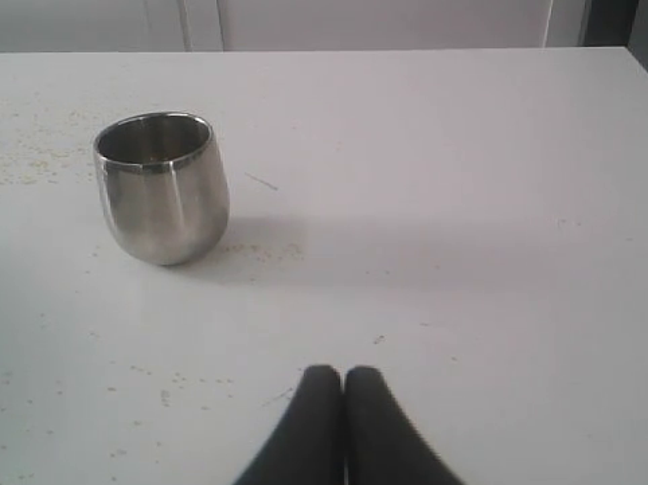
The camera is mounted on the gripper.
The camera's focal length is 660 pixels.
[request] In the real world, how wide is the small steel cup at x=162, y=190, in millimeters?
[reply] About 71 millimeters.
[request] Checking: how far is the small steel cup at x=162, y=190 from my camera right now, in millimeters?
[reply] It's roughly 362 millimeters from the lens.
